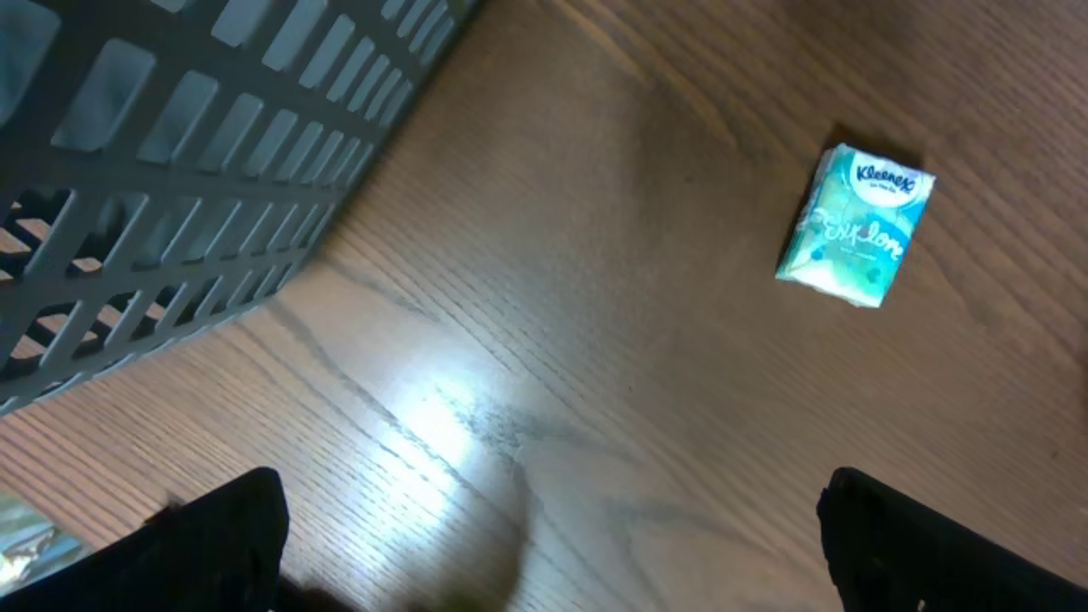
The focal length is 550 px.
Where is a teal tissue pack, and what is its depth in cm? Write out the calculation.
Position in the image: (871, 192)
Opposite edges: (830, 293), (883, 158)
Size in the image = sqrt((883 - 830)^2 + (293 - 158)^2) = 145 px
Physical size ≈ 7.3 cm
Distance from the camera = focal length * physical size / size in the image = 550 * 7.3 / 145 = 27.7 cm
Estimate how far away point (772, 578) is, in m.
0.34
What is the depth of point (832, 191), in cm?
28.5
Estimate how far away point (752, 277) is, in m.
0.32
